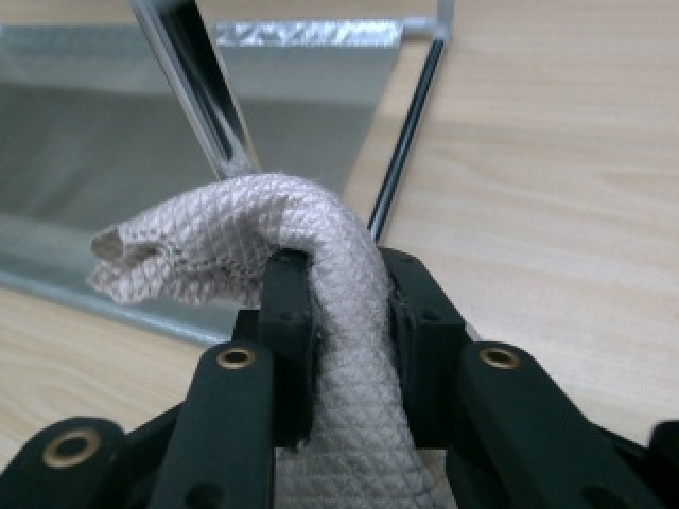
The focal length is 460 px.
Query: For this photo, is the spot at 669,399 or the rolled whitish quilted cloth at pixel 274,242 closer to the camera?
Result: the rolled whitish quilted cloth at pixel 274,242
Query: For this photo, is the spot at 115,88 or the spot at 380,300 closer to the camera?
Result: the spot at 380,300
Query: For this photo, is the spot at 370,302 or the spot at 257,255 closer to the camera?
Result: the spot at 370,302
Query: For this photo, is the spot at 111,177 or the spot at 624,353 closer to the camera?
Result: the spot at 624,353
Query: How far are the rolled whitish quilted cloth at pixel 274,242 and the spot at 370,302 from each other?
Result: 3.0cm
Query: Please give distance of the spot at 257,255 from the spot at 380,300.
Result: 3.8cm
Query: Using depth, how far is the spot at 624,353 from the spot at 115,88?
Result: 38.3cm
